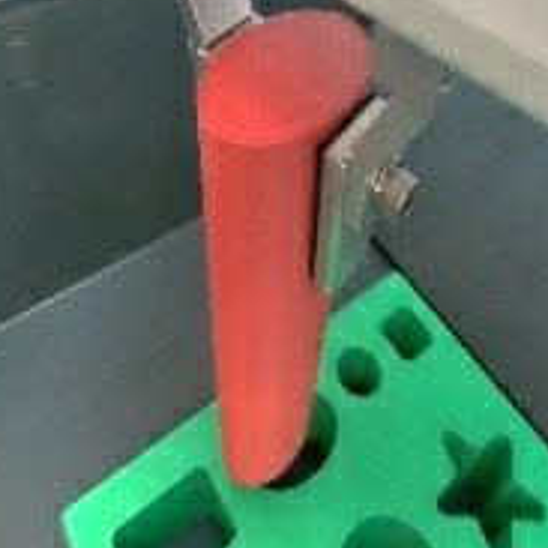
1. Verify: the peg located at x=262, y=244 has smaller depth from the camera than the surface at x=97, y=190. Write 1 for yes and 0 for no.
1
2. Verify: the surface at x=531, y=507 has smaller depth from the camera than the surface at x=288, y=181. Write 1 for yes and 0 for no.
0
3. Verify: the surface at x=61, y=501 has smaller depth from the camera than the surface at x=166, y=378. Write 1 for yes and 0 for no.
1
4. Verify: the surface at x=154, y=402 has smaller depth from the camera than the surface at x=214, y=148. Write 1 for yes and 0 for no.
0
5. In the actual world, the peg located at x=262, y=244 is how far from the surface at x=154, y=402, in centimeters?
21.4
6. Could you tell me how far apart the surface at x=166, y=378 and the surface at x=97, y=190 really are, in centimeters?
11.7
